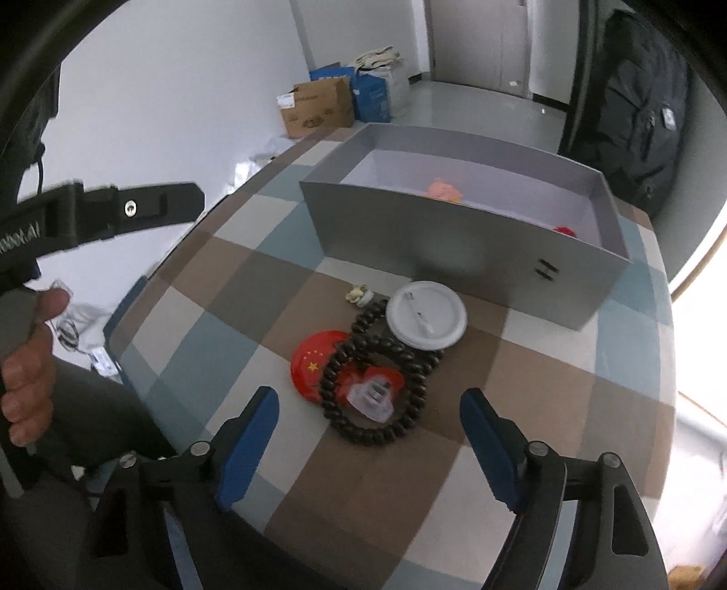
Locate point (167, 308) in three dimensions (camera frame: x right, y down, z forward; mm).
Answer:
(-171, -5, 190)

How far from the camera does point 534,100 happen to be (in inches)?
57.91

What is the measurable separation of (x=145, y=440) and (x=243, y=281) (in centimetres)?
13.9

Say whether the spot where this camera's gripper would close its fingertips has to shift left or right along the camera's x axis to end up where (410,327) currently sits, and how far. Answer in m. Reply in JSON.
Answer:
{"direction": "right", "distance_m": 0.019}

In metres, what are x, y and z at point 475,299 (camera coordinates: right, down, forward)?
(0.062, -0.009, 0.159)

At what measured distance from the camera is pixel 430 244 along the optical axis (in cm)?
14.1

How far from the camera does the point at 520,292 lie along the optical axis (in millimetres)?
138

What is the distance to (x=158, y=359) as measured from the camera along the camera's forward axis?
16.4 cm

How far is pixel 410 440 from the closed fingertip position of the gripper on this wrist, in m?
0.030

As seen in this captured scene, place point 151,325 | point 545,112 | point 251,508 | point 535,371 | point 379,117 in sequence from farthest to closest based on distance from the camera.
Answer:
point 545,112 > point 379,117 > point 151,325 > point 535,371 > point 251,508

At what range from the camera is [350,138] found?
6.63 inches

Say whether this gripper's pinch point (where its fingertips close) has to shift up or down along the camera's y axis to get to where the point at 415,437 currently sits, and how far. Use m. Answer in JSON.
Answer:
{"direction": "down", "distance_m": 0.022}

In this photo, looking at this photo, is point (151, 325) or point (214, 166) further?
point (214, 166)

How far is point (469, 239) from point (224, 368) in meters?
0.158

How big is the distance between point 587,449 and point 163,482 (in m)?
0.176

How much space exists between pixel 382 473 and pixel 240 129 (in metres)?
1.182

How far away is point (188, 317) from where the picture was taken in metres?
0.181

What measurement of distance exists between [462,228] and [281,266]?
13.0 centimetres

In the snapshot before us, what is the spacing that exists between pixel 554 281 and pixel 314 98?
3.665 feet

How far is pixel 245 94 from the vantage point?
2.449 feet

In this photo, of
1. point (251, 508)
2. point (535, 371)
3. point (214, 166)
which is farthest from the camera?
point (214, 166)

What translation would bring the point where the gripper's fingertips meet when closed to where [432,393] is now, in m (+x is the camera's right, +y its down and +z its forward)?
(0.029, 0.002, 0.005)

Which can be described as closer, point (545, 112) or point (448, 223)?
point (448, 223)

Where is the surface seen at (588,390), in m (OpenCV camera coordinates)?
(0.121, 0.042, 0.117)

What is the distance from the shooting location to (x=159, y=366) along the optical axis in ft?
0.529

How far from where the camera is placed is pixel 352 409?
0.445 feet

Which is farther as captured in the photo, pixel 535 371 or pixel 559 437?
pixel 535 371
